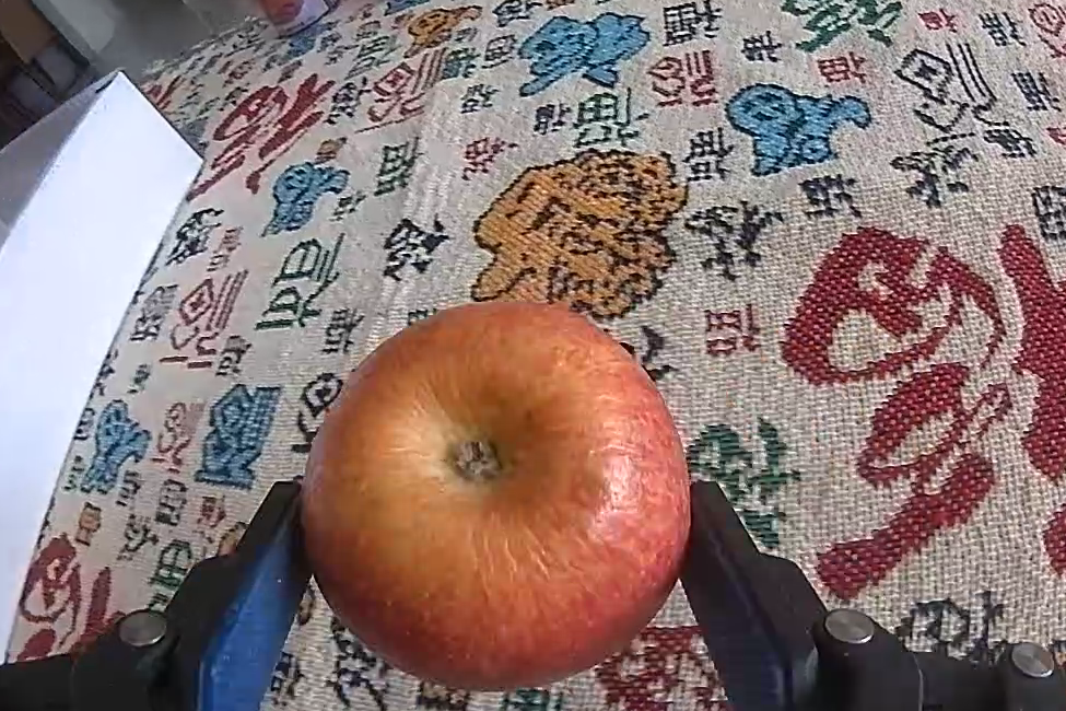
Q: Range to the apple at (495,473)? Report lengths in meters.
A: 0.090
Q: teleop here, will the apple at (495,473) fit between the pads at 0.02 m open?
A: no
